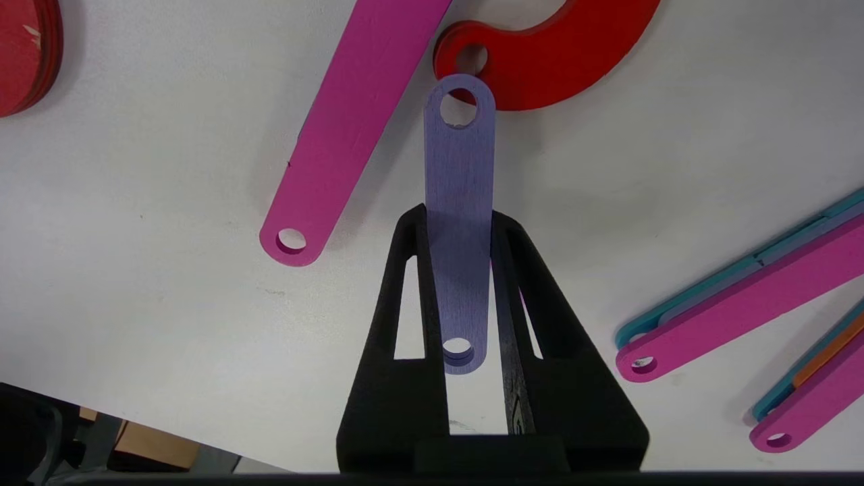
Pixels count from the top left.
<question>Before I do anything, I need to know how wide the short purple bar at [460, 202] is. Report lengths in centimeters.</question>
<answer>1.7</answer>
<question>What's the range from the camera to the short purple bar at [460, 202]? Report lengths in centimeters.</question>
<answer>11.5</answer>
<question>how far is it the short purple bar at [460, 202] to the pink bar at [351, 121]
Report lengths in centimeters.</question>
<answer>3.7</answer>
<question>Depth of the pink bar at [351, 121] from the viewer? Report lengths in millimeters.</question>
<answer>118</answer>
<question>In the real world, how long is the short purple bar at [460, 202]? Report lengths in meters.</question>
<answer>0.088</answer>
